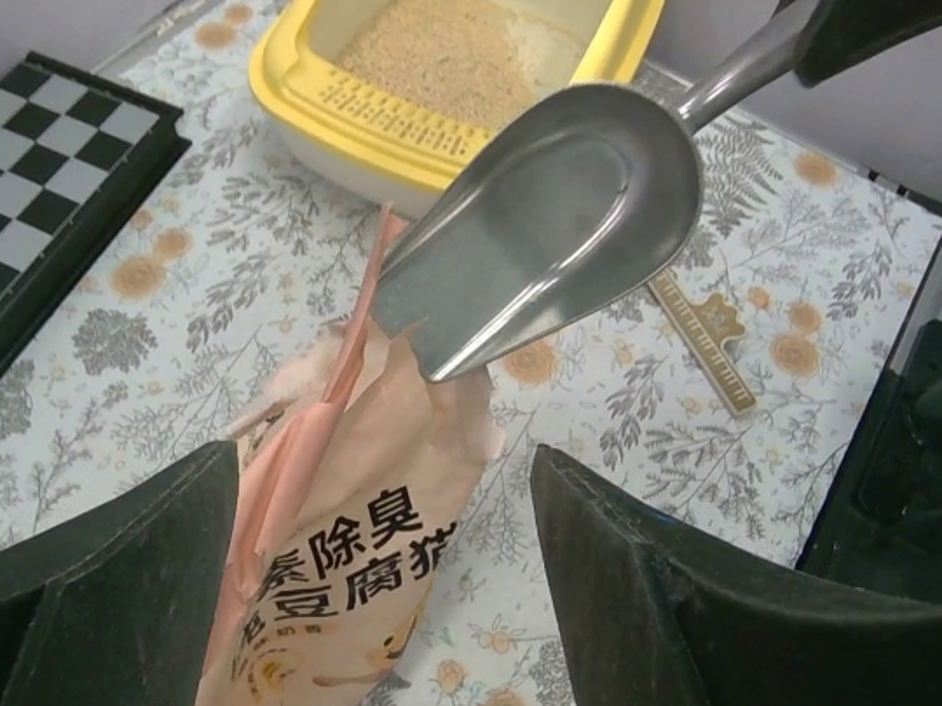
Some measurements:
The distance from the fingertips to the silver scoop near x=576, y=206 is 17.5 centimeters.
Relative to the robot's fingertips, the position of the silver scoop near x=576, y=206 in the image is higher.
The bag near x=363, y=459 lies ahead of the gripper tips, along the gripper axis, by 5.4 centimeters.
